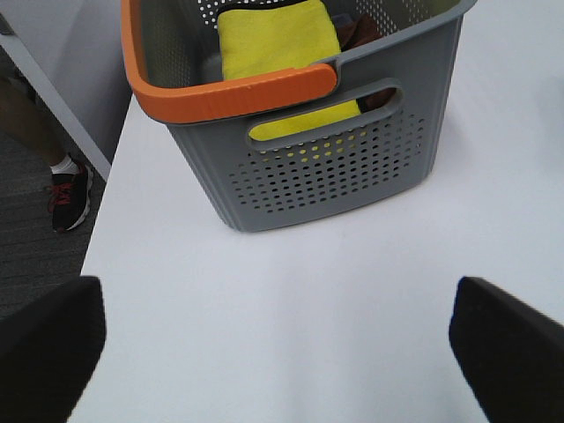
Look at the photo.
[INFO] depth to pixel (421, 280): 14 in
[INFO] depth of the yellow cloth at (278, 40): 20 in
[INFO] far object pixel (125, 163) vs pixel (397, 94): Pixel (125, 163)
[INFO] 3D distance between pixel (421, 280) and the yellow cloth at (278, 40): 12 in
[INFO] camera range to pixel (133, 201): 20 in
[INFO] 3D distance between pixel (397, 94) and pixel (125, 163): 14 in
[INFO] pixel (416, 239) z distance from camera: 15 in
